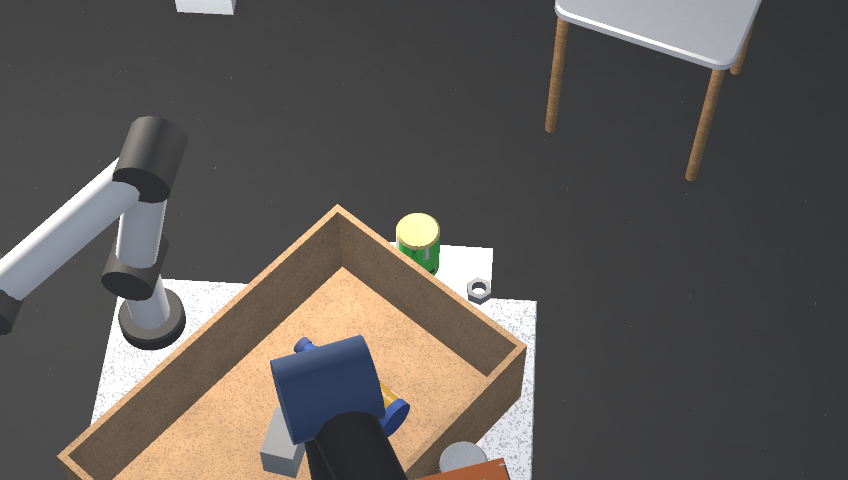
From the lens, the nut @ 478,297 is about 2.46 m away.
From the lens, the can @ 420,240 is about 2.42 m away.
From the lens, the block @ 280,448 is about 2.25 m away.
